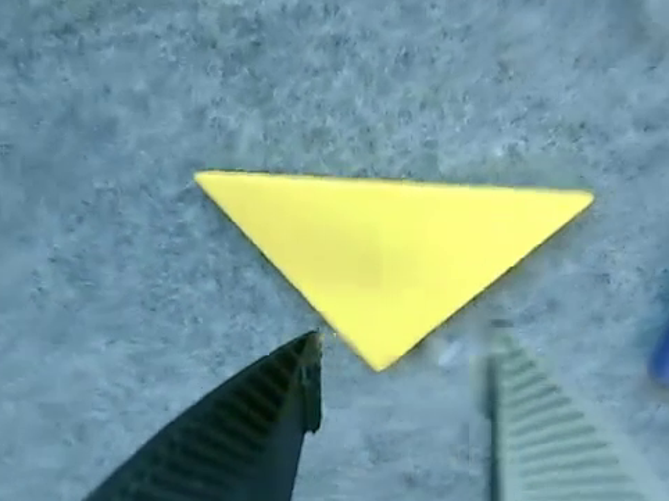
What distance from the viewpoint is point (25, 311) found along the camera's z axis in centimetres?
18.5

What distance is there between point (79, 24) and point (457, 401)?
13.7 cm

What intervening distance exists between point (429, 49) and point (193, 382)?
111mm

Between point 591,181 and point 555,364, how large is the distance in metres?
0.05

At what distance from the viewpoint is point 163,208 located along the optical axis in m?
0.17

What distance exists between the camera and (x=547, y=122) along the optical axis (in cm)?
14.6

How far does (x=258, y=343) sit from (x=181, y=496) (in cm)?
9.1

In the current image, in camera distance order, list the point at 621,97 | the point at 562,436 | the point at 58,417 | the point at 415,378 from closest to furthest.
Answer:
the point at 562,436, the point at 621,97, the point at 415,378, the point at 58,417

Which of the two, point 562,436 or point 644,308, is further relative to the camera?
point 644,308

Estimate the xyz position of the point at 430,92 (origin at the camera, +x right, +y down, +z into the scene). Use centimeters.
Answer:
(2.3, -3.8, 14.9)

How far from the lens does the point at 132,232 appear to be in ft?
0.57

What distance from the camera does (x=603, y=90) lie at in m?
0.14

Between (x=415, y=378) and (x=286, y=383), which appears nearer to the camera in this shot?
(x=286, y=383)

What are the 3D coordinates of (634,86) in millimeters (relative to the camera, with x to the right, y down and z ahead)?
(69, -37, 141)

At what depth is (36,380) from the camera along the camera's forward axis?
7.51 inches

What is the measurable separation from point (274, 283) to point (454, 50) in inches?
2.95

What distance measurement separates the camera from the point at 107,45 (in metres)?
0.16

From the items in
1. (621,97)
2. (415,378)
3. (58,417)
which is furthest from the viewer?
(58,417)

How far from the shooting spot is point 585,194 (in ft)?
0.48

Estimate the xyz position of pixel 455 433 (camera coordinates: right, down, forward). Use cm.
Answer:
(3.4, 5.1, 17.3)

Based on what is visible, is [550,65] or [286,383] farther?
[550,65]

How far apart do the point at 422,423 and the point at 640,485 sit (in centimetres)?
9.4

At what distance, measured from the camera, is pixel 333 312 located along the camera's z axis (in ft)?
0.54
